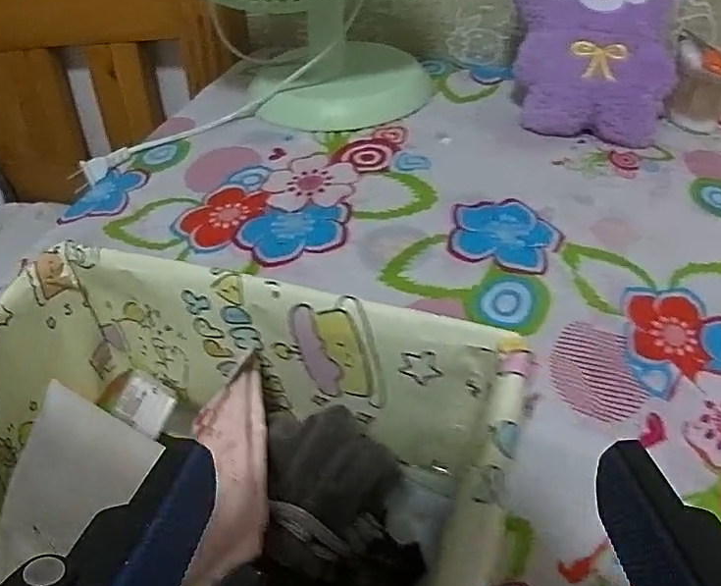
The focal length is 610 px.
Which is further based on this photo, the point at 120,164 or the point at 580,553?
the point at 120,164

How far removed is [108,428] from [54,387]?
0.022m

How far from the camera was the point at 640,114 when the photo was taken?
442 mm

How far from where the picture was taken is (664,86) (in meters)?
0.442

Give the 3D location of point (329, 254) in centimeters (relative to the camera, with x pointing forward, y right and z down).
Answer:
(37.6, -2.0, -2.4)

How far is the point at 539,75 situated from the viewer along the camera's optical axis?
0.460m

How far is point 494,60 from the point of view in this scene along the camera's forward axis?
59.3 cm

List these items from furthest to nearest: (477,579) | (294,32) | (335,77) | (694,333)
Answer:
(294,32), (335,77), (694,333), (477,579)

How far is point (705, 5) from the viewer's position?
0.475m

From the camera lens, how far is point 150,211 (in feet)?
1.383

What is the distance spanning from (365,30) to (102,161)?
319 mm

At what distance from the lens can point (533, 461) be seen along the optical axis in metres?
0.261

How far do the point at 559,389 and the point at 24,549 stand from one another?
9.72 inches

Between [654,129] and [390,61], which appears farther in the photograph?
[390,61]

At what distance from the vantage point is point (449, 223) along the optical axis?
15.45 inches

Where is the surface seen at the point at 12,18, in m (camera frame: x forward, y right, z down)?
(0.675, -0.490, -0.376)

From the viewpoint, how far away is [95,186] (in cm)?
45.6

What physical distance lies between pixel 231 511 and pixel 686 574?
0.125m

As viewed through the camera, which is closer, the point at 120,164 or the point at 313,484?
the point at 313,484

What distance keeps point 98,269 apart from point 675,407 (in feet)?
0.907

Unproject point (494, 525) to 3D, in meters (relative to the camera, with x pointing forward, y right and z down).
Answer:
(0.142, 0.033, 0.059)

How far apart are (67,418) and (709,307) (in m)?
0.341

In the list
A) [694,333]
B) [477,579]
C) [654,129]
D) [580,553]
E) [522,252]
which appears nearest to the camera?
[477,579]
